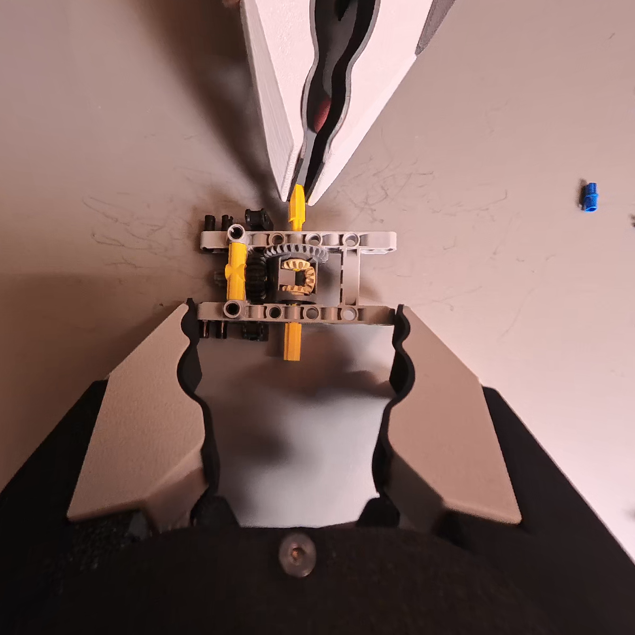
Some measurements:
Input: Taking the surface at (x=225, y=214) as the closer one, how much farther is the surface at (x=574, y=21)? Measure in centimeters.
Output: approx. 4.5cm
Input: If I drew a straight line from the surface at (x=479, y=122) to the surface at (x=549, y=247), how long would it be? Measure in centimeters.
Output: approx. 7.8cm
Input: For the surface at (x=53, y=532) and the surface at (x=549, y=247), whose distance to the camera is larger?
Output: the surface at (x=549, y=247)
Input: How far is the surface at (x=328, y=56) from where the picture was taken? Measure in centimeters.
Output: approx. 17.7cm
